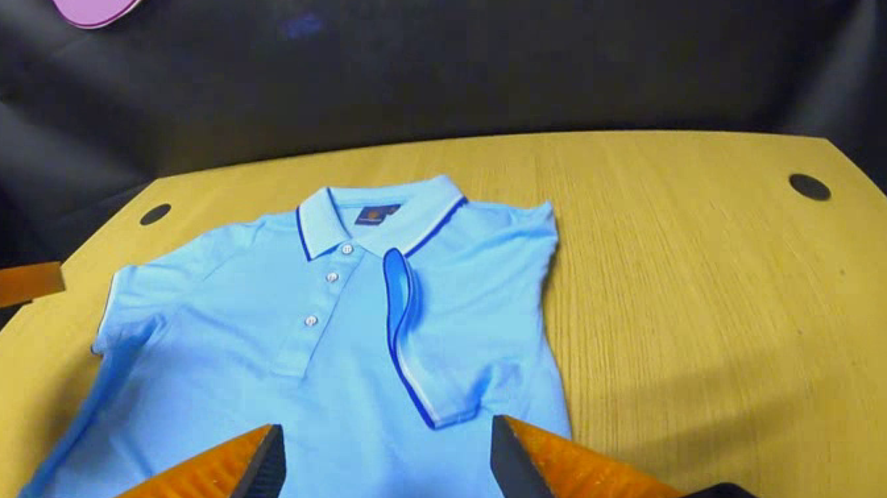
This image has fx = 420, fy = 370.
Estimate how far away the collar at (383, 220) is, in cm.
40.6
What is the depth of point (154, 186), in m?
0.647
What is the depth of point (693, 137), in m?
0.393
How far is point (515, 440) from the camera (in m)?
0.124
